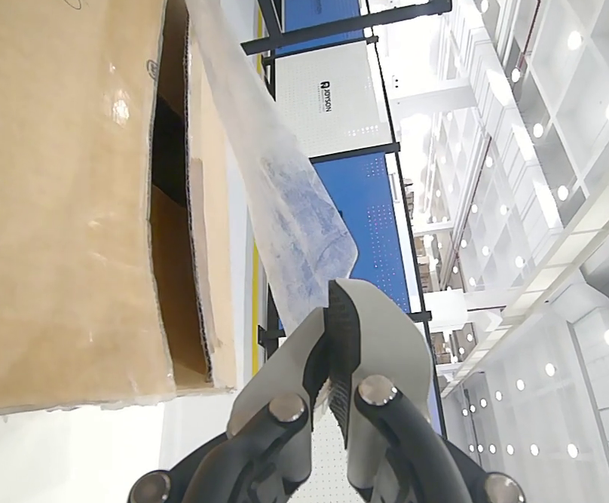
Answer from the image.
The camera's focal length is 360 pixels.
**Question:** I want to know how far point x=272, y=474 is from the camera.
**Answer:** About 73 millimeters.

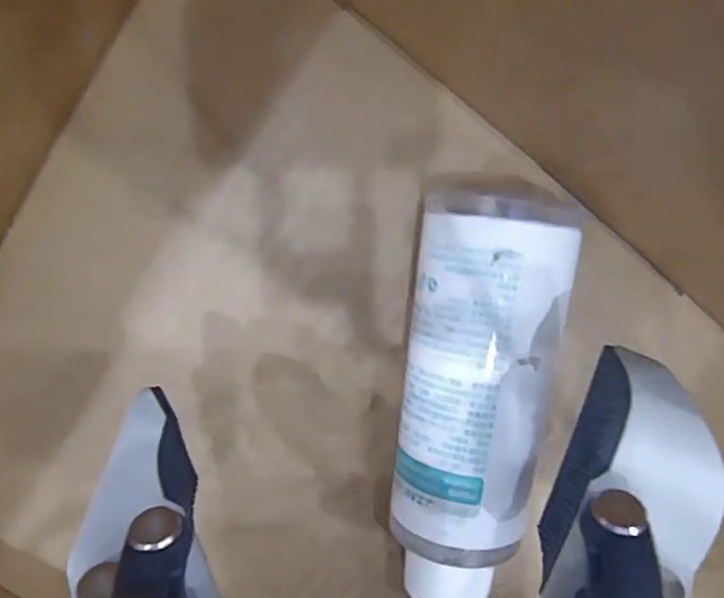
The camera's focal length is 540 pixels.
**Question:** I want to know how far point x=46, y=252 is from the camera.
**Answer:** About 170 millimeters.

